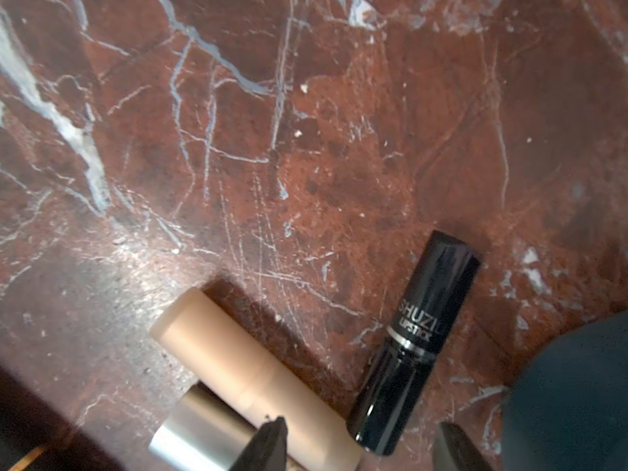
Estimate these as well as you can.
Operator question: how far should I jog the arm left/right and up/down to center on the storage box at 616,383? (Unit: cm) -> right 7.0 cm, then up 1.5 cm
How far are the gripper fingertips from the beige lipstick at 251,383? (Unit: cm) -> ~4.5 cm
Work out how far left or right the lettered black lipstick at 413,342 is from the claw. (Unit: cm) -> right 1.9 cm
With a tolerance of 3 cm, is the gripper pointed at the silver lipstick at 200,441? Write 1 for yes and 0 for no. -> 0
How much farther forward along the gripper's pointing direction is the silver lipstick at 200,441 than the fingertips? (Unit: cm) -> ~1.3 cm
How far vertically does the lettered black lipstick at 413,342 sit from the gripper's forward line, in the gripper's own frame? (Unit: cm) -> up 0.8 cm
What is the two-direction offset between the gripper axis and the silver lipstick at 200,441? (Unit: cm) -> left 5.5 cm, then down 2.1 cm
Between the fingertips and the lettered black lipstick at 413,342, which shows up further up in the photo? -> the lettered black lipstick at 413,342
